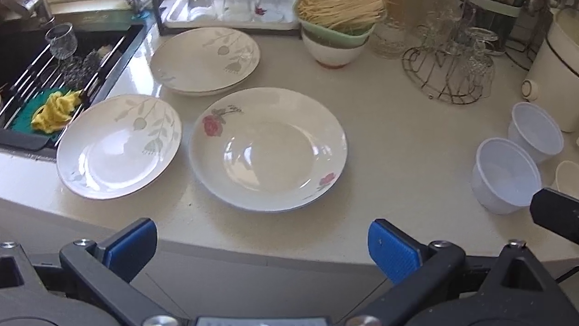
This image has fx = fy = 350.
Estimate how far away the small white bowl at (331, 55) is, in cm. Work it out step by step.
Actual size: about 8.8 cm
Edges: (305, 46), (356, 57)
Apparent size = sqrt((356 - 305)^2 + (57 - 46)^2) = 52 px
Depth = focal length * actual size / apparent size = 350 * 8.8 / 52 = 59.2 cm
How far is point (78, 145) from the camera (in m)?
0.456
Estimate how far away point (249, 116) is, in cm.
50.0
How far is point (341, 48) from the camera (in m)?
0.531
